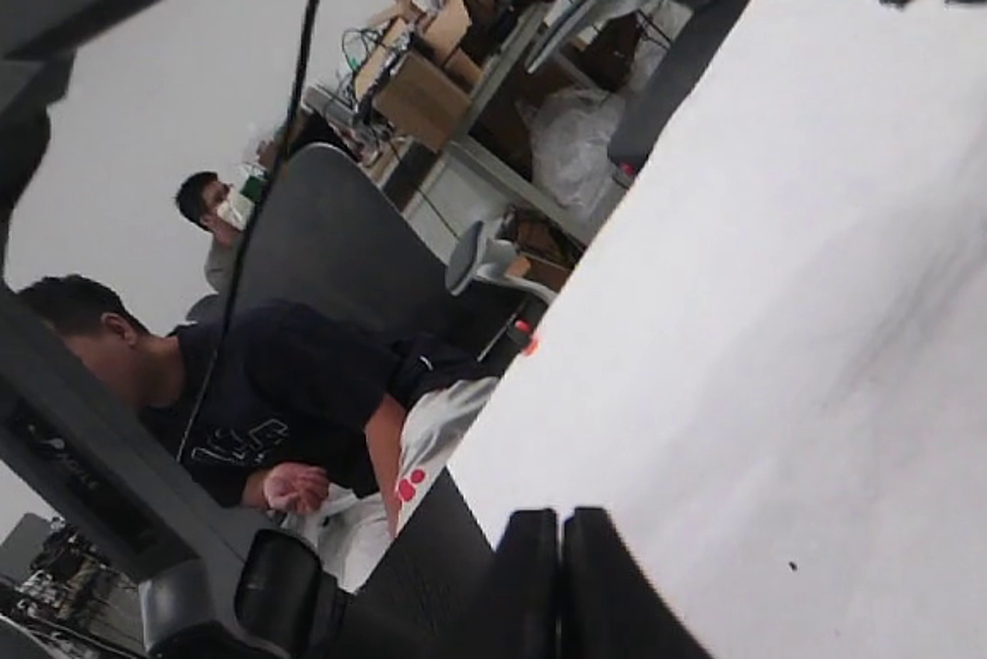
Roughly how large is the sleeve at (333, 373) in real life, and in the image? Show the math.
True span: about 23.7 cm
Edges: (246, 340), (385, 393)
Span in the image = sqrt((385 - 246)^2 + (393 - 340)^2) = 149 px
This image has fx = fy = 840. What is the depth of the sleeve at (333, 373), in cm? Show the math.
Distance from the camera = focal length * true span / span in the image = 840 * 23.7 / 149 = 133.6 cm
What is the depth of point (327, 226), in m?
1.574
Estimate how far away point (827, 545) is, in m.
0.337
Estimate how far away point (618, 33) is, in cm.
252.5
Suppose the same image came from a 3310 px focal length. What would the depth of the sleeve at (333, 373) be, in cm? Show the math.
Distance from the camera = focal length * true span / span in the image = 3310 * 23.7 / 149 = 526.5 cm
